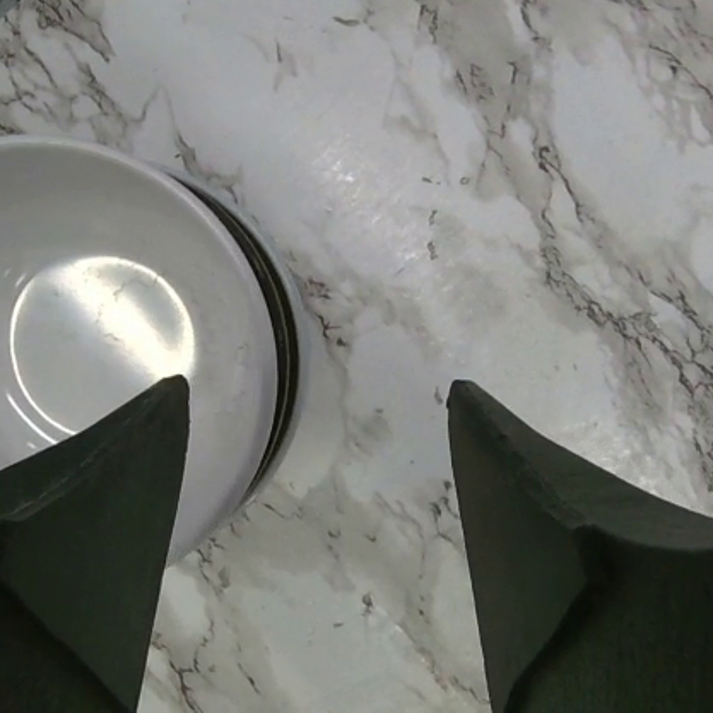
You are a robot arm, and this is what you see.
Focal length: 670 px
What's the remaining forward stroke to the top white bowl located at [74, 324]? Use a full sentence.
In the gripper's forward direction, the gap from the tips to the top white bowl located at [74, 324] measures 6.8 cm.
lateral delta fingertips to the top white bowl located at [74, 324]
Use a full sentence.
Lining my fingers up with the top white bowl located at [74, 324] takes a sideways move of 9.0 cm to the left.
